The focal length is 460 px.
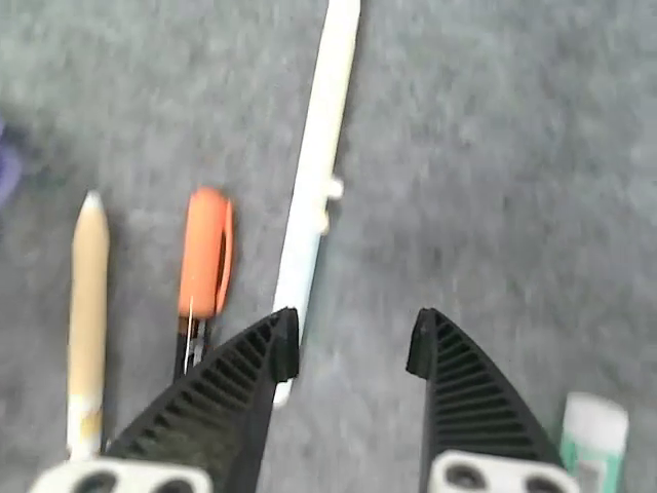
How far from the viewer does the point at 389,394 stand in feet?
0.569

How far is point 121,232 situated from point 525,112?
0.154 m

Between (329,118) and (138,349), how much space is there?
0.107 metres

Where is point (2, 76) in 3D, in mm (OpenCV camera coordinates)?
(-117, -59, 160)

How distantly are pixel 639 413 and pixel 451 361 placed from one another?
0.404ft

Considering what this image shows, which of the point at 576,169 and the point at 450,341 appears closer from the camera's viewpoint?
the point at 450,341

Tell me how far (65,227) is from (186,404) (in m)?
0.107

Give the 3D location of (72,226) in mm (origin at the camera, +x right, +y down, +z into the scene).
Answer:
(-93, -7, 163)

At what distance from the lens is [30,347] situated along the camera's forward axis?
163 mm

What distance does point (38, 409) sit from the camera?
0.164m

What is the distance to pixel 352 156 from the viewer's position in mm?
170

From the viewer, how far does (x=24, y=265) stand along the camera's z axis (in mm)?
163

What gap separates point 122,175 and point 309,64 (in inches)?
3.05

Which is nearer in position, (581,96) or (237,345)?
(237,345)

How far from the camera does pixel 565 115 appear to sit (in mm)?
175

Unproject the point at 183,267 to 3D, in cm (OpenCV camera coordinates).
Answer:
(-5.4, 0.7, 16.0)

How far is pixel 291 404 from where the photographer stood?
17.1 cm

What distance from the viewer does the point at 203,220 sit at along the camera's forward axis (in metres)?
0.157

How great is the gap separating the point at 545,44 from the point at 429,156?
0.199ft

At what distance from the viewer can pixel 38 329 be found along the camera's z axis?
16.4cm
